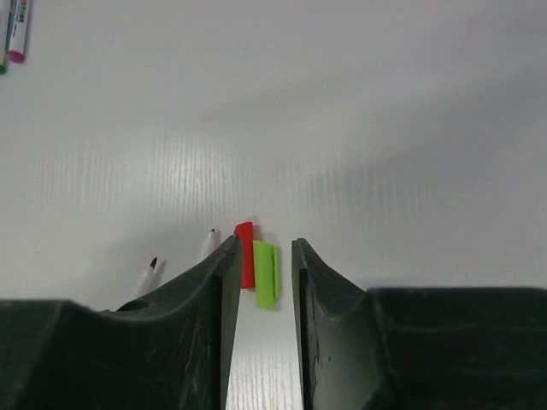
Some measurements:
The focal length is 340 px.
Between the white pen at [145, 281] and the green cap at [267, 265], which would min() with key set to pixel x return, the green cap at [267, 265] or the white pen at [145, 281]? the white pen
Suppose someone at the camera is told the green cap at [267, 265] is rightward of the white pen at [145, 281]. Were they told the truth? yes
